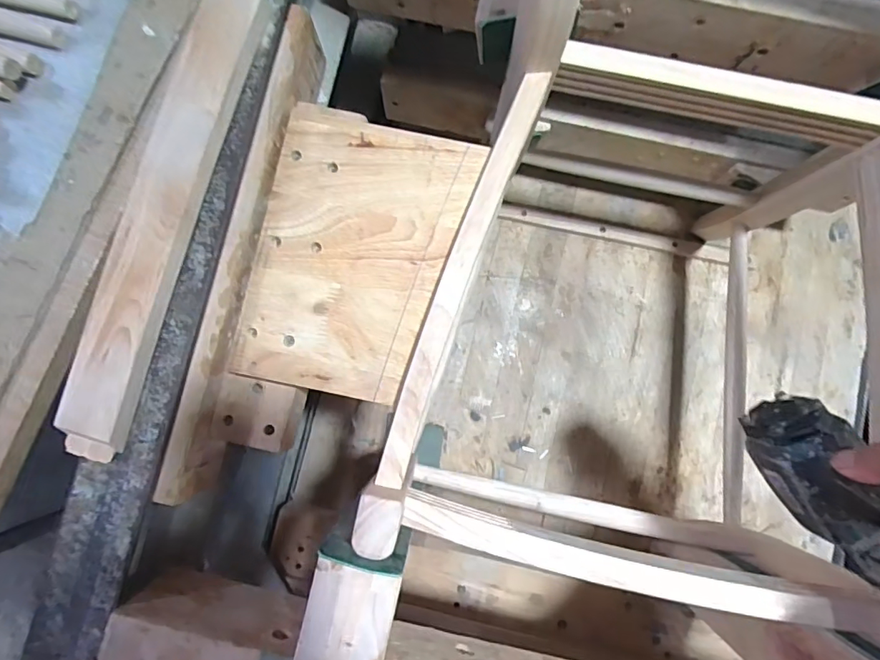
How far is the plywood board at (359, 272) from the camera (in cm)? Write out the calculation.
Opposite edges: (389, 127), (322, 392)
Physical size ≈ 23.8 cm
Apparent size = √((389 - 322)² + (392 - 127)²) = 273 px
Focal length ≈ 510 px
Distance from the camera = focal length · physical size / apparent size = 510 · 23.8 / 273 = 44.5 cm
